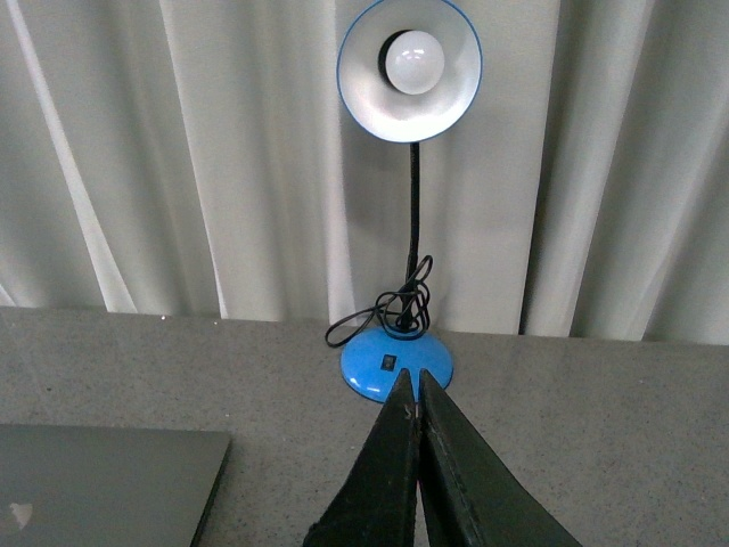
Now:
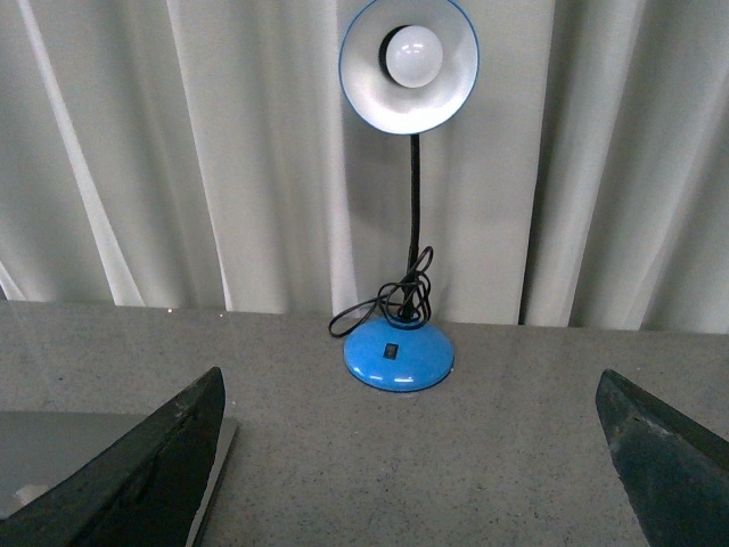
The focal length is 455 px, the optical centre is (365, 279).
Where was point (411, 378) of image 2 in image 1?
hidden
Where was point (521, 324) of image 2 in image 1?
[521, 334]
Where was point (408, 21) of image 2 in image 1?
[409, 25]
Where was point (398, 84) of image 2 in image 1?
[398, 91]
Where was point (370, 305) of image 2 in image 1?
[368, 314]
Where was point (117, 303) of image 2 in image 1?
[110, 310]
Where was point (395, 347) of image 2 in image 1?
[393, 358]
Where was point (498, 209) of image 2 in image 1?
[499, 217]
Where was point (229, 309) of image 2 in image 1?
[224, 316]
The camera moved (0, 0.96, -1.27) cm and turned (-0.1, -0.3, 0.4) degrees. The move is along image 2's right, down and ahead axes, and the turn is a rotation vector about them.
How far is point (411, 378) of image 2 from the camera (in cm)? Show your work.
In image 1: hidden, so can't triangulate
Estimated depth: about 51.7 cm
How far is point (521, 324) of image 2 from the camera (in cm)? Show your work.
In image 1: (521, 334)
Lens distortion: small
Corrected for the turn = (521, 334) rotated by (0.1, 0.3, -0.4) degrees = (524, 332)
Disparity in y = 332 - 324 = 8 px, too small to triangulate
Estimated depth: about 64.7 cm
